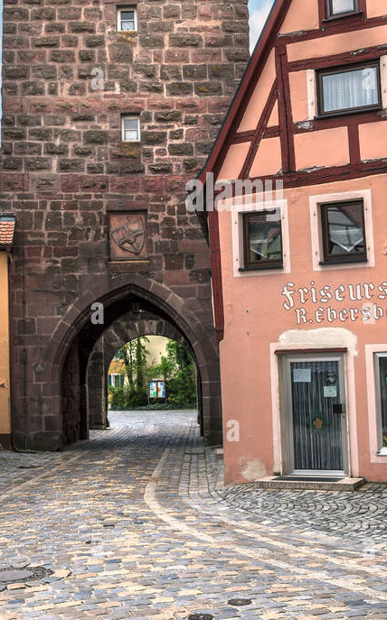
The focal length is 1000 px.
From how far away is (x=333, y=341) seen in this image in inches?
612

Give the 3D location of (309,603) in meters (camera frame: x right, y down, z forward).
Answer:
(0.92, 2.31, 8.05)

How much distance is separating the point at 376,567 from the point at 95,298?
16.5 m

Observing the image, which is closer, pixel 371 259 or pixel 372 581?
pixel 372 581

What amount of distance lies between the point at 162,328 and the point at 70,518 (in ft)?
74.4

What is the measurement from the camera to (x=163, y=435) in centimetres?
3108

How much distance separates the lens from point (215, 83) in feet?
83.0

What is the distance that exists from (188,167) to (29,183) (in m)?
4.04

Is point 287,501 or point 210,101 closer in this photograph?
point 287,501

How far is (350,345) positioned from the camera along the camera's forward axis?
50.4ft

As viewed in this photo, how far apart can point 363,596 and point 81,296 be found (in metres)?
17.8

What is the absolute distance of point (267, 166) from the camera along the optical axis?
54.3 feet

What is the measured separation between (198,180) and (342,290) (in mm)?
3812

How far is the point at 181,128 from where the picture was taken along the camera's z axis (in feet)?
82.8

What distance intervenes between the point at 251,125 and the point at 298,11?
205cm

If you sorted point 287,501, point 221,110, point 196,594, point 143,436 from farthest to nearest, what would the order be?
point 143,436 > point 221,110 > point 287,501 > point 196,594

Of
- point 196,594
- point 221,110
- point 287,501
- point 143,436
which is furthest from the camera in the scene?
point 143,436

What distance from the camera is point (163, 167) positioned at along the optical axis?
25.2 m

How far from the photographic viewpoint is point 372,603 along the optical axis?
8.00 metres

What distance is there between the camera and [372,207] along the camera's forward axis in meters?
15.3

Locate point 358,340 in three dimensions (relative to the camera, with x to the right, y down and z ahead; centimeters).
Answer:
(252, 47, 1529)

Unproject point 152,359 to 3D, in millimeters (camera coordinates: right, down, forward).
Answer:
(-2623, 3157, 64796)

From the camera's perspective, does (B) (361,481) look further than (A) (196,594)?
Yes
